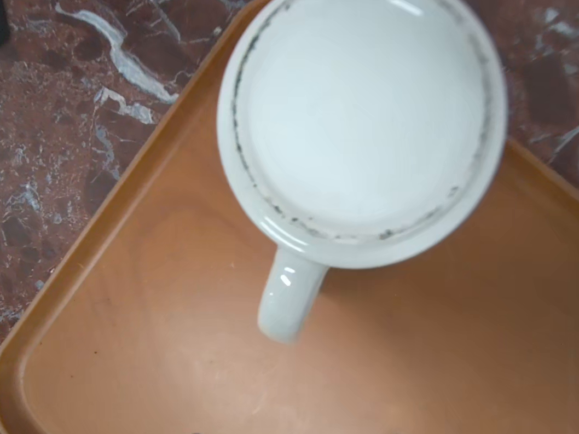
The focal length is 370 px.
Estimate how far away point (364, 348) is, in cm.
18.1
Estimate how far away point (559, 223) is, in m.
0.168
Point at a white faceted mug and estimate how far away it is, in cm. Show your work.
Position in the image: (361, 106)
Opposite edges: (225, 174), (506, 111)
Size in pixels = √((506 - 225)² + (174 - 111)²) = 288 px
Actual size ≈ 7.9 cm
Distance = focal length · actual size / size in pixels = 370 · 7.9 / 288 = 10.1 cm
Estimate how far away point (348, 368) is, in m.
0.182
